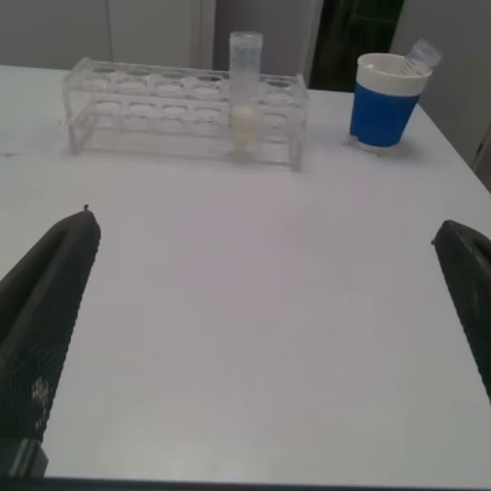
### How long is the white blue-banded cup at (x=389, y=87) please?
0.102 metres

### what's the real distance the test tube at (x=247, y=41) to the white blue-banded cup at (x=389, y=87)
0.158 metres

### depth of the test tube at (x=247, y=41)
0.404 metres

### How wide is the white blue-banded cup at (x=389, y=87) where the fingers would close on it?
0.062 metres

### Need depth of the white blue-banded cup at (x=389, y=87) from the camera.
0.453 metres

